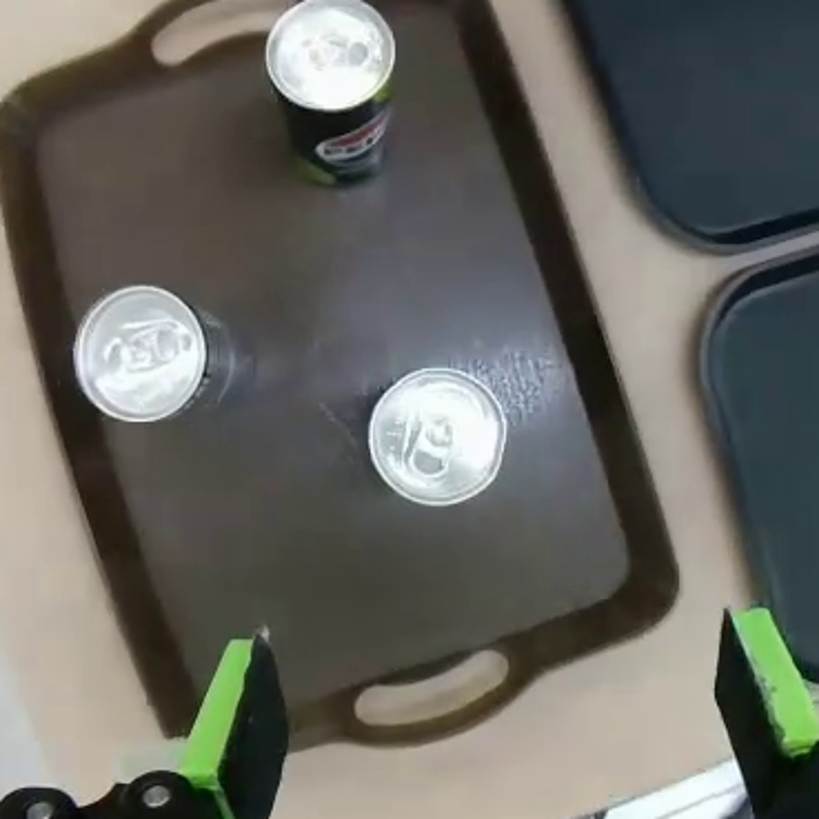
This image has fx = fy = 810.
Teleop here, how wide is one of the cans so I can set the jaws? No need to be exact. Write numbers in words.
Five centimetres.
